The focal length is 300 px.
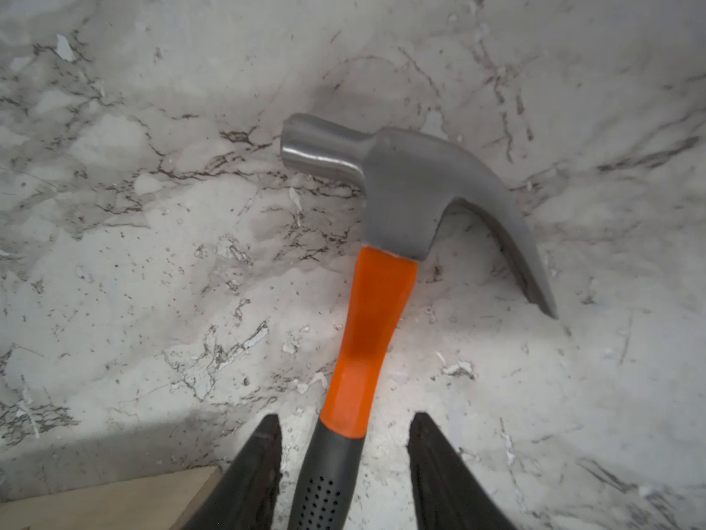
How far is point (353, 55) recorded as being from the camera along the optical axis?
4.63 inches

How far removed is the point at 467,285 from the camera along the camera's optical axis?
0.122 m

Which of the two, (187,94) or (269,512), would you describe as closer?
(269,512)

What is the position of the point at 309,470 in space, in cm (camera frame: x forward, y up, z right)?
(12.3, -8.0, -1.8)

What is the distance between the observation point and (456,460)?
0.075 meters

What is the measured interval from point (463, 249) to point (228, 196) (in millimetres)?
104

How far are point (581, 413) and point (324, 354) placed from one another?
10.4cm

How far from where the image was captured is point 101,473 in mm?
162

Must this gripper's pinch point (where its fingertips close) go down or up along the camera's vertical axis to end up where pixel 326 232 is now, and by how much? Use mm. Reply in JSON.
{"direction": "up", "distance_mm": 63}

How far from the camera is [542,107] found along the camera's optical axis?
111mm

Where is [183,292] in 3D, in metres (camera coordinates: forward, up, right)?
(0.141, -0.012, -0.083)

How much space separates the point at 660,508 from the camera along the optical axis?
0.121m

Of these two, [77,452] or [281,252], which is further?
[77,452]

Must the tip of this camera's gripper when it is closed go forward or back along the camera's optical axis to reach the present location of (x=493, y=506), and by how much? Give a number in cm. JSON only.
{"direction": "back", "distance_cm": 3.0}

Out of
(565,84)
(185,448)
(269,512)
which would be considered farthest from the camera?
(185,448)

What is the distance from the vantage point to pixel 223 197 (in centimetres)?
13.2

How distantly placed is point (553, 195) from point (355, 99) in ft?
0.272

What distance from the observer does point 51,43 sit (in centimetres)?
13.6

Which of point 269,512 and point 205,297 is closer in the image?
point 269,512

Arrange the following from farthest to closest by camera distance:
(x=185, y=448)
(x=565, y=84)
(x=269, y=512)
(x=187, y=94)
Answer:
(x=185, y=448)
(x=187, y=94)
(x=565, y=84)
(x=269, y=512)

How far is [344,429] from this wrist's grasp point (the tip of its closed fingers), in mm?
25

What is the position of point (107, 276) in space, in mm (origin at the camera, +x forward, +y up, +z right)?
(146, -5, -127)

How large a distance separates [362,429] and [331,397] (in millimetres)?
18

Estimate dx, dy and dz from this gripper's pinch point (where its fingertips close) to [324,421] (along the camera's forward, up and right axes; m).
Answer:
(0.026, -0.009, -0.007)

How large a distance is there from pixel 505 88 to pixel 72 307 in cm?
22.6

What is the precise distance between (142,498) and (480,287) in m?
0.184

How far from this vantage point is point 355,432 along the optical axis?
0.390 ft
